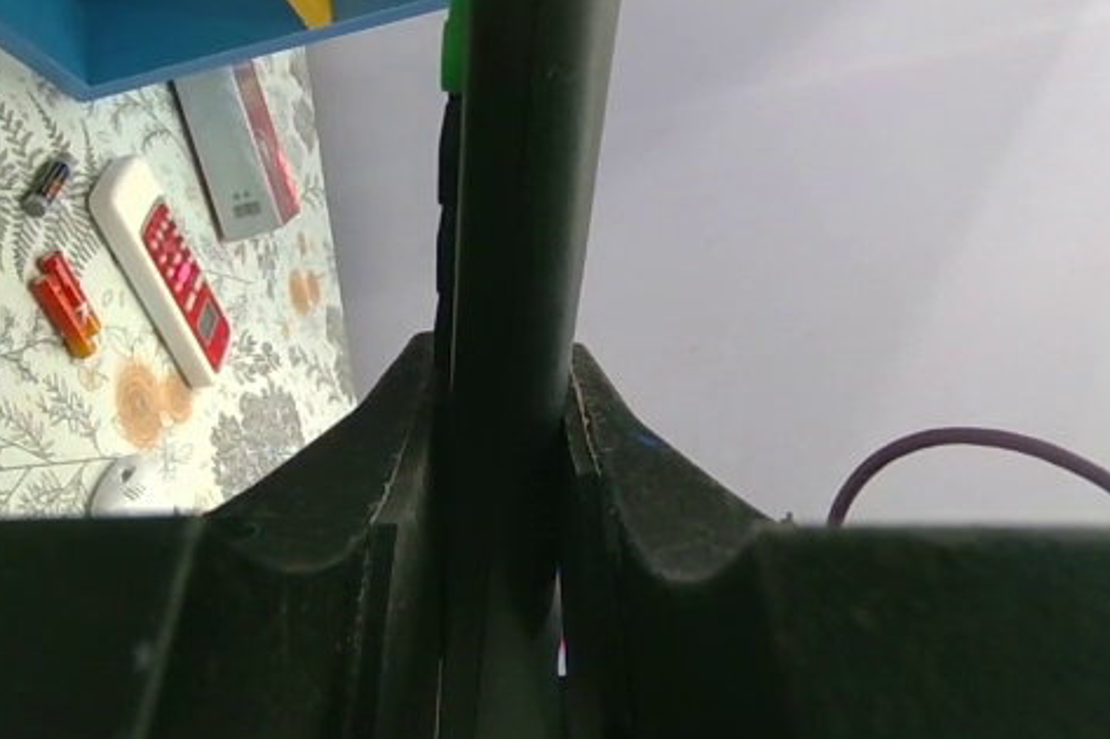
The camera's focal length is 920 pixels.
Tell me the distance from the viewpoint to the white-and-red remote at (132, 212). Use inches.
It's roughly 18.6 in from the lens.
